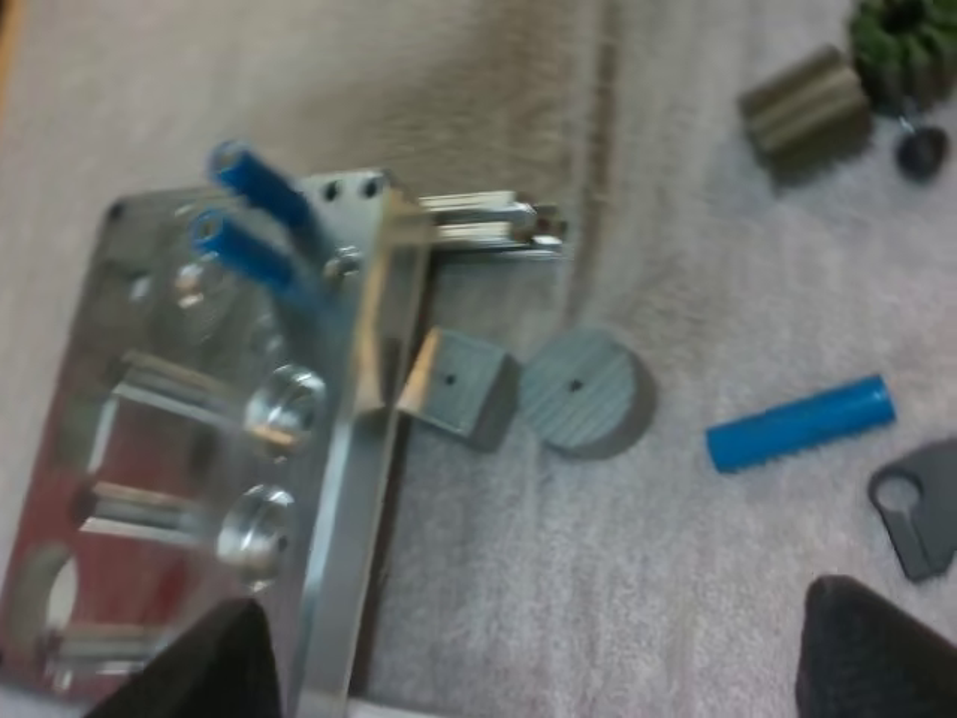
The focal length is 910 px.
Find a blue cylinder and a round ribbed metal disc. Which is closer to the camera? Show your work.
Blue cylinder: at (856, 407), depth ≈ 32.3 cm
Round ribbed metal disc: at (586, 392), depth ≈ 35.7 cm
Depths: 32.3 < 35.7
Closer: blue cylinder
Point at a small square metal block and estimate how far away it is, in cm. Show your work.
Pixel: (459, 389)
Opposite edges: (445, 432), (484, 341)
Span in the image = √((484 - 445)² + (432 - 341)²) = 99 px
Real span ≈ 4.2 cm
Depth = focal length · real span / span in the image = 910 · 4.2 / 99 = 38.6 cm
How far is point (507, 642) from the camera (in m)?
0.372
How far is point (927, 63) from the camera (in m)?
0.329
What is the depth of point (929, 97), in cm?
34.9
